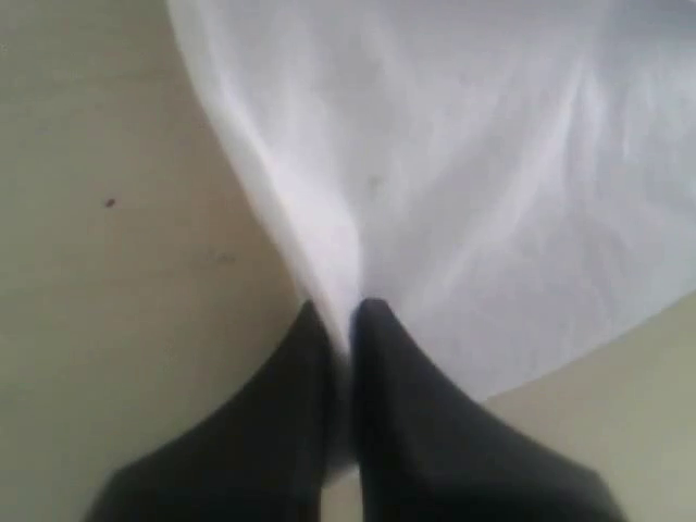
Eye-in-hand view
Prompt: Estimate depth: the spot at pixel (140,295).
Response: Around 11.0 centimeters

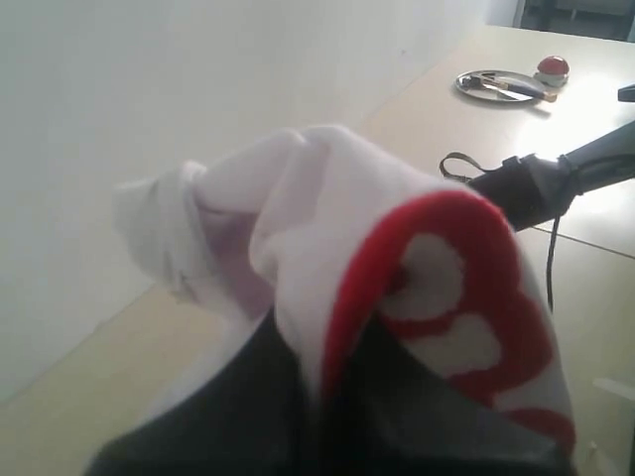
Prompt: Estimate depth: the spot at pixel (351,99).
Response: Around 123.2 centimeters

